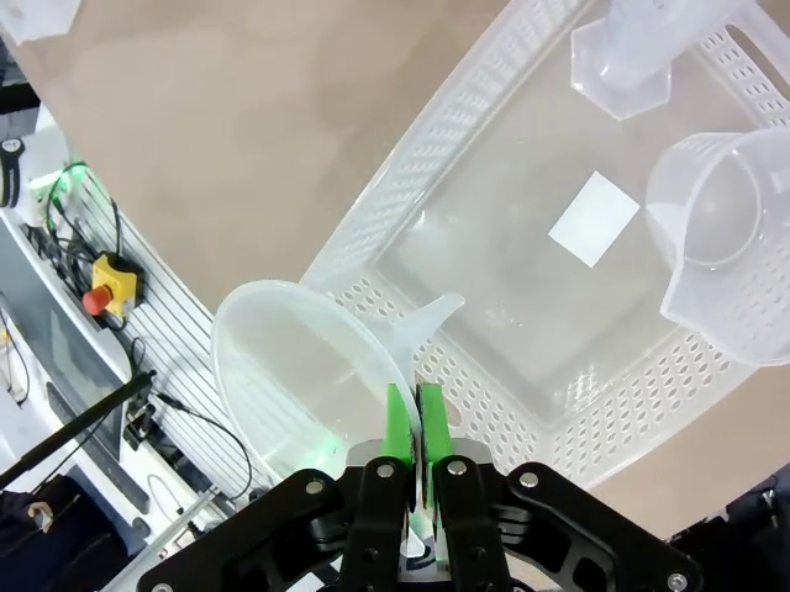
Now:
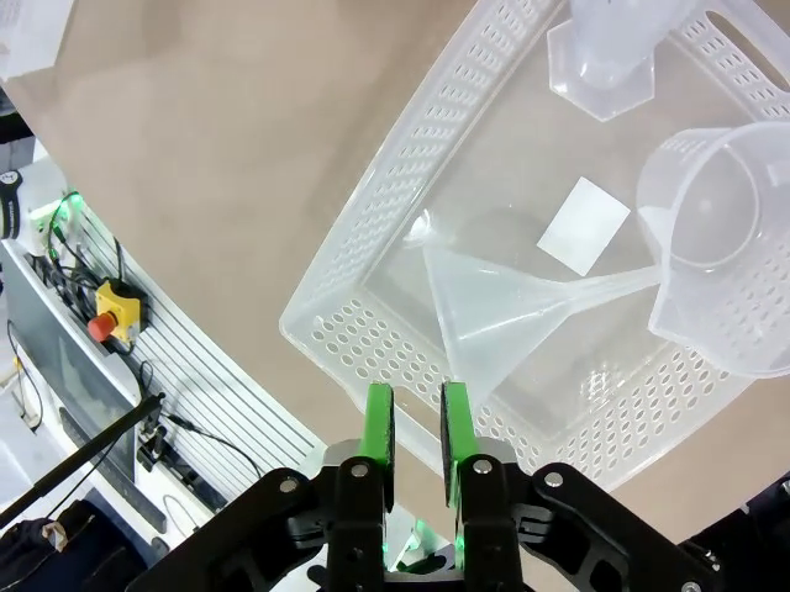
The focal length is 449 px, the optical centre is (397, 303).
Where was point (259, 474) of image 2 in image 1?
[247, 456]
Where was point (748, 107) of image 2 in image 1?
[757, 117]
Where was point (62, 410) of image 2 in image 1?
[49, 385]
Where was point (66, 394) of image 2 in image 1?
[54, 368]
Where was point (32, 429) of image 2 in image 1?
[18, 404]
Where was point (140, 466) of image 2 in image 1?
[125, 445]
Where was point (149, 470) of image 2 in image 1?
[135, 449]
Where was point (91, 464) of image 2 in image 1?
[77, 441]
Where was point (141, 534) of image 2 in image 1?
[123, 515]
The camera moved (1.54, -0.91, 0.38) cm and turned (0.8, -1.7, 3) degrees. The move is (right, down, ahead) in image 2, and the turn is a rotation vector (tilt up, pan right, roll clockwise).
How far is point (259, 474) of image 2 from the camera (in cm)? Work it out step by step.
Match in image 1: (247, 456)
Lens distortion: too large to triangulate
Estimated depth ≈ 70.0 cm
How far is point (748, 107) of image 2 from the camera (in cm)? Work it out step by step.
Match in image 1: (757, 117)
Lens distortion: too large to triangulate
Estimated depth ≈ 18.3 cm
